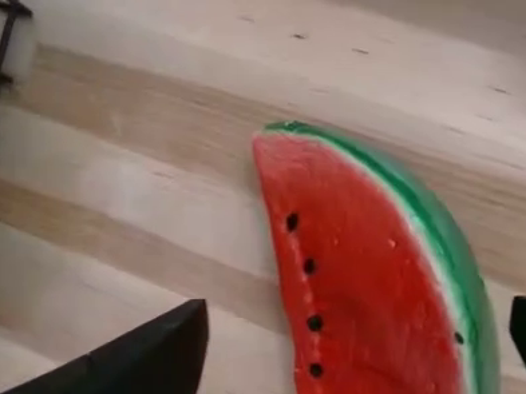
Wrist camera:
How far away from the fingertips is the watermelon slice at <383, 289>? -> Measured from the fingertips, the watermelon slice at <383, 289> is 0.7 in away.
